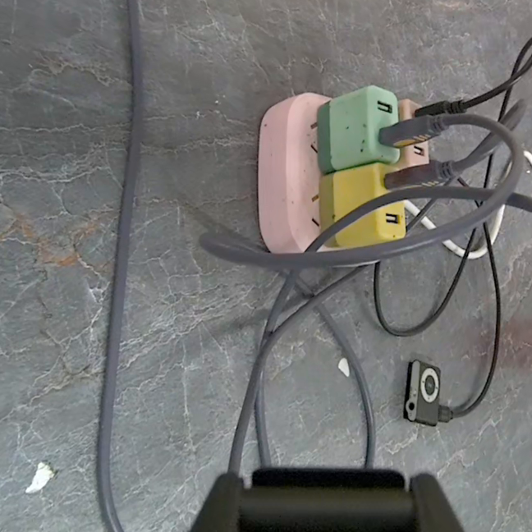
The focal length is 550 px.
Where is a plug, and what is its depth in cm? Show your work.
Position in the image: (360, 112)
Edge pixels: (355, 91), (360, 166)
Span in the image = √((360 − 355)² + (166 − 91)²) = 75 px
Real span ≈ 4.1 cm
Depth = focal length × real span / span in the image = 550 × 4.1 / 75 = 30.1 cm
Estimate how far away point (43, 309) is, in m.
0.239
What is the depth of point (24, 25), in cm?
25.0
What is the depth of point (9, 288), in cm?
23.0
